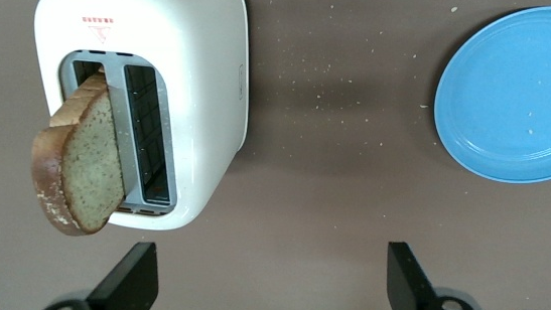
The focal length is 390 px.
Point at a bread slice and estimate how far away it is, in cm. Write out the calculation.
Pixel: (77, 174)
Edge pixels: (65, 102), (87, 234)
Span in pixels = √((87 − 65)² + (234 − 102)²) = 134 px
Physical span ≈ 9.9 cm
Distance from the camera = focal length × physical span ÷ span in pixels = 390 × 9.9 ÷ 134 = 28.8 cm
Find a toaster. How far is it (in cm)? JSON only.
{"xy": [161, 23], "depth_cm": 27.4}
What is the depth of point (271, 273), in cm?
57.6
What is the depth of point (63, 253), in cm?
61.7
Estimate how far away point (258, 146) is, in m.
0.490
